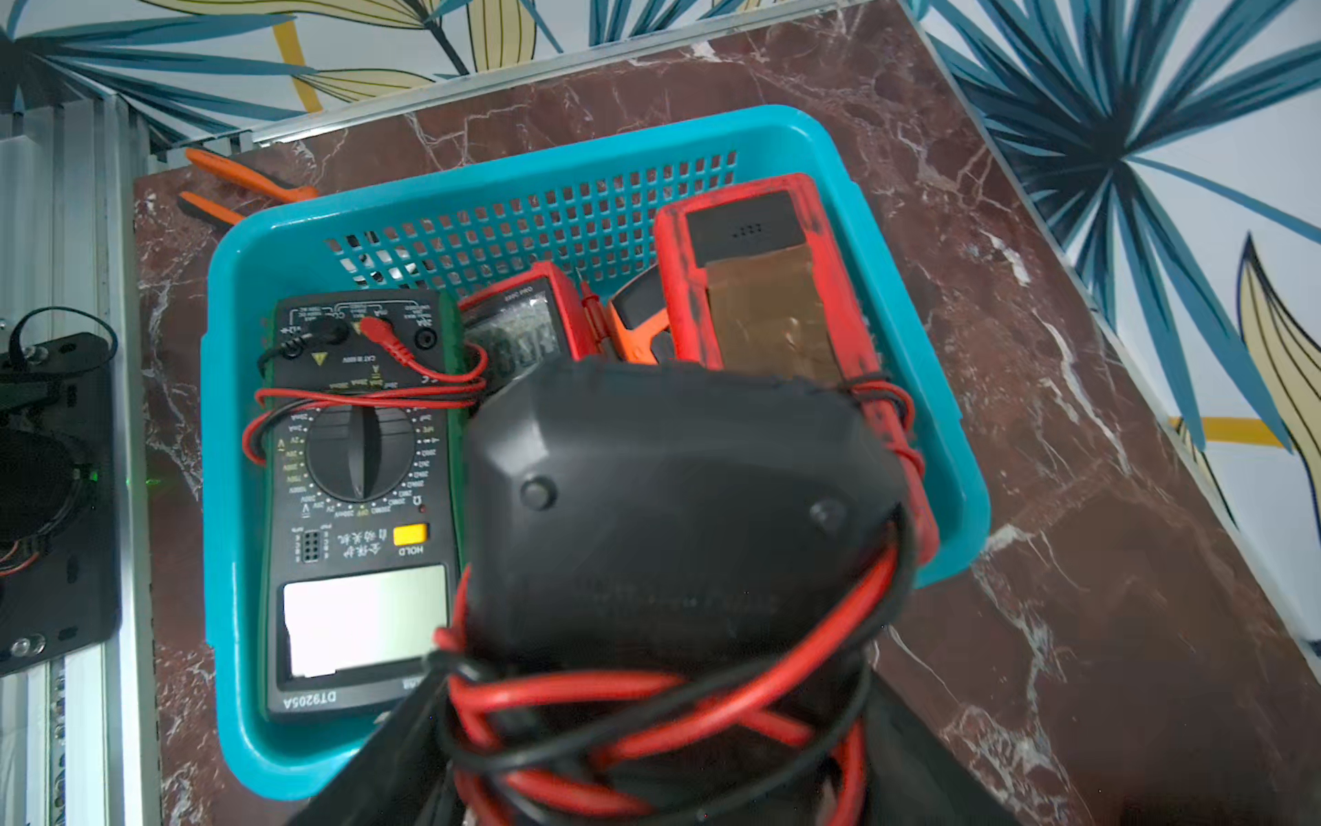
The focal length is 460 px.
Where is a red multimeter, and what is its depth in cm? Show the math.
Position in the image: (754, 277)
Endpoints: (668, 310), (846, 270)
Apparent size = sqrt((846 - 668)^2 + (310 - 270)^2) = 182 px
True size: about 8.5 cm
Depth = focal length * true size / apparent size = 460 * 8.5 / 182 = 21.5 cm
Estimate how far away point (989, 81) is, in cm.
43.1
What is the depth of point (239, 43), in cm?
38.7
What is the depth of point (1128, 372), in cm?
36.5
